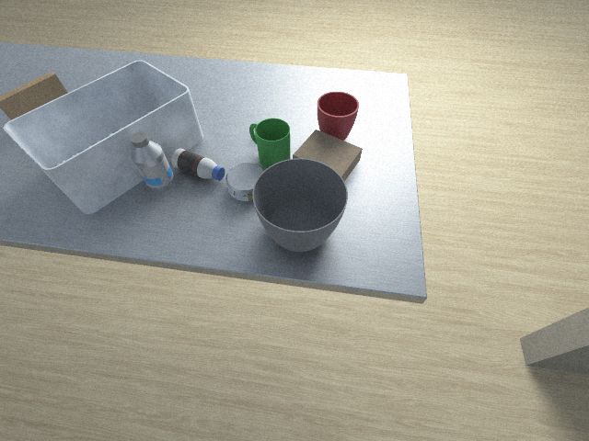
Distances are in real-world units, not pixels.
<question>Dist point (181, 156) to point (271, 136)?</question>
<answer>20.4 centimeters.</answer>
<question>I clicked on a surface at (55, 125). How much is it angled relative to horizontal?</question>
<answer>90°.</answer>
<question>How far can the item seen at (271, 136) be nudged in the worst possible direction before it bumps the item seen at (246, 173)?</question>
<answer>2.5 centimeters.</answer>
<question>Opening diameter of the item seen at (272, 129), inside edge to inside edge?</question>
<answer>7.0 centimeters.</answer>
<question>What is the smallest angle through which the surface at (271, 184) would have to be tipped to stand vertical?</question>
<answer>10°.</answer>
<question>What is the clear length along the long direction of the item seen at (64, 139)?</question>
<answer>30.6 centimeters.</answer>
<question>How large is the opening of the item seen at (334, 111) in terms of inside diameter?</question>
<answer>8.7 centimeters.</answer>
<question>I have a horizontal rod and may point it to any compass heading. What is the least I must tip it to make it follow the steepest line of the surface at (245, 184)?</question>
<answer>0°.</answer>
